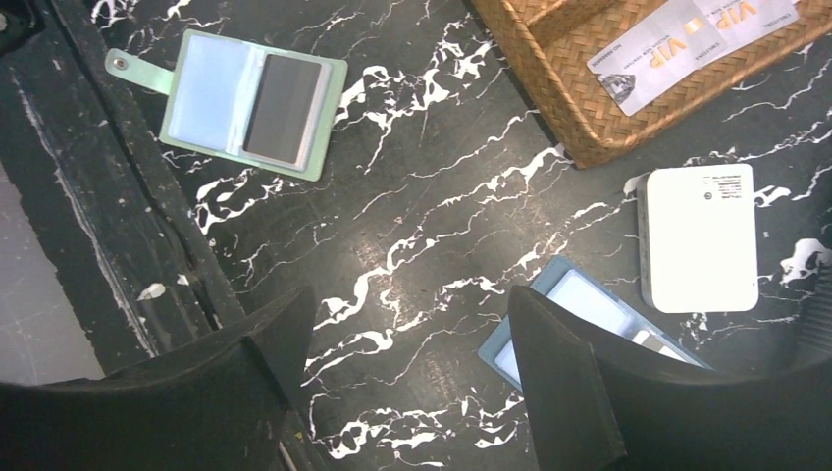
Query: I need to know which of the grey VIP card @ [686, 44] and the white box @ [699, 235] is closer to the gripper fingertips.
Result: Among the grey VIP card @ [686, 44] and the white box @ [699, 235], the end effector's fingertips are closer to the white box.
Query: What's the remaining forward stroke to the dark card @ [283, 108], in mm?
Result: Depth-wise, along the approach, the dark card @ [283, 108] lies in front of the fingers by 232 millimetres.
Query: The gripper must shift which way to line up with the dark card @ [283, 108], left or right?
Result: For alignment with the dark card @ [283, 108], the direction of travel is left.
